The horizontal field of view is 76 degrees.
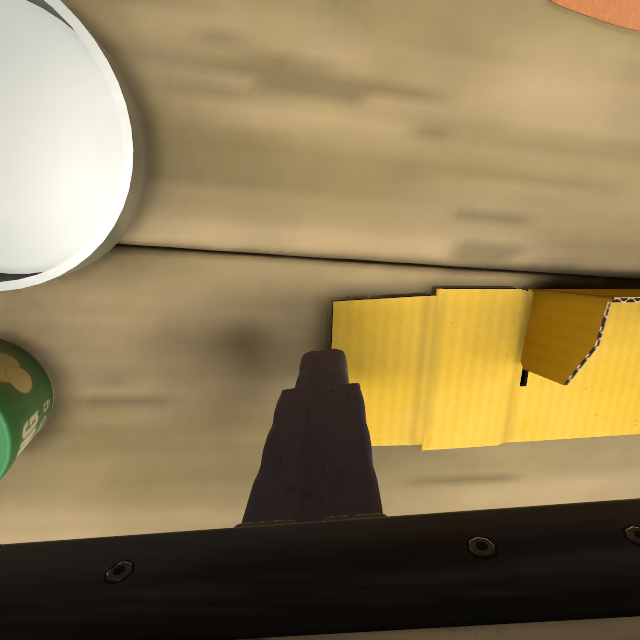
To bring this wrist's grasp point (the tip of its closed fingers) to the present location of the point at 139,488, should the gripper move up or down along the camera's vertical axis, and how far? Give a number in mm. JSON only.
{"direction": "down", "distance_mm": 77}

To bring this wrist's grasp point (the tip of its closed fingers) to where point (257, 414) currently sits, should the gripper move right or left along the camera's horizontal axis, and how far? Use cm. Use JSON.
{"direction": "left", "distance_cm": 4.1}

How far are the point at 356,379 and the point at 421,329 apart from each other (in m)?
0.049

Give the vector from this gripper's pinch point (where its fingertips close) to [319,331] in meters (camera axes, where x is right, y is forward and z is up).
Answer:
(-0.003, 0.039, 0.020)

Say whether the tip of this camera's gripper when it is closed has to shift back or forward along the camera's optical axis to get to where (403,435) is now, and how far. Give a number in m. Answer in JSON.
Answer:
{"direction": "forward", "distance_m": 0.055}

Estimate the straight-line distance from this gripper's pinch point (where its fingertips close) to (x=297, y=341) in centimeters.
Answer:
4.4

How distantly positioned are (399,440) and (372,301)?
93 mm

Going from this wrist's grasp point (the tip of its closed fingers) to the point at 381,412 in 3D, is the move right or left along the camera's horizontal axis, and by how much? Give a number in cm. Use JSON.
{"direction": "right", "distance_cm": 3.5}

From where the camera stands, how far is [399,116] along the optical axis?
222 mm

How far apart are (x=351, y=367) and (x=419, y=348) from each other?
0.141 feet

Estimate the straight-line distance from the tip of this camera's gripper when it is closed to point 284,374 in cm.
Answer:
4.9

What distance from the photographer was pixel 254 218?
0.223 m

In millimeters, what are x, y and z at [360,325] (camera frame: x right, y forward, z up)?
(23, 238, -3)

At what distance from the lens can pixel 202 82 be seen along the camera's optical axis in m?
0.203

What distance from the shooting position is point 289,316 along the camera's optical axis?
0.240 meters

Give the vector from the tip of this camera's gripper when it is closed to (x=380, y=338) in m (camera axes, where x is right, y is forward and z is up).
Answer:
(0.033, 0.035, 0.016)

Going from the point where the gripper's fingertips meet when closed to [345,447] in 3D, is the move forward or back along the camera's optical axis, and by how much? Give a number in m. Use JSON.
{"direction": "back", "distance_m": 0.091}

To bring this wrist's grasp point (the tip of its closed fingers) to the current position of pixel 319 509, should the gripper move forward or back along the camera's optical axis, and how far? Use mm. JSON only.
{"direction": "back", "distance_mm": 114}

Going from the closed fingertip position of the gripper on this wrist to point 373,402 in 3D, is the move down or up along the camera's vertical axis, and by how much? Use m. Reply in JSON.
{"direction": "down", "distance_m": 0.024}

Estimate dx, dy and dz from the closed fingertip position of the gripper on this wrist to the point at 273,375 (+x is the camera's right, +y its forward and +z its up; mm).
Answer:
(-31, 42, -7)
